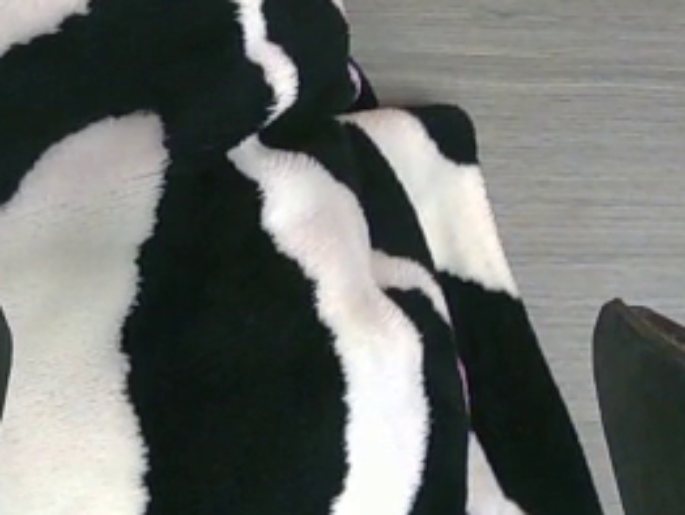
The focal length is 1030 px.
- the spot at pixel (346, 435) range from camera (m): 0.25
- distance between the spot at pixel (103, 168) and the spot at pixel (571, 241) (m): 0.21
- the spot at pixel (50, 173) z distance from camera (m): 0.19
